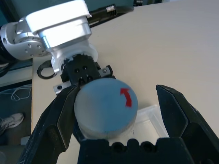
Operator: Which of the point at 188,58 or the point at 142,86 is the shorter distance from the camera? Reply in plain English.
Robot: The point at 142,86 is nearer the lens.
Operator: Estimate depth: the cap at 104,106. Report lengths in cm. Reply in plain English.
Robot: The depth is 10.4 cm.
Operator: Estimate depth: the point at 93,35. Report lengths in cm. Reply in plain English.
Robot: I'd say 52.0 cm.
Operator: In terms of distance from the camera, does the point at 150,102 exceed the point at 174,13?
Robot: nope
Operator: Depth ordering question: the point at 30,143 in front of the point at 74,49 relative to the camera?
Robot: yep
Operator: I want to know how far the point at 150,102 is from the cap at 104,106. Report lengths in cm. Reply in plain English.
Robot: Straight line: 23.1 cm.
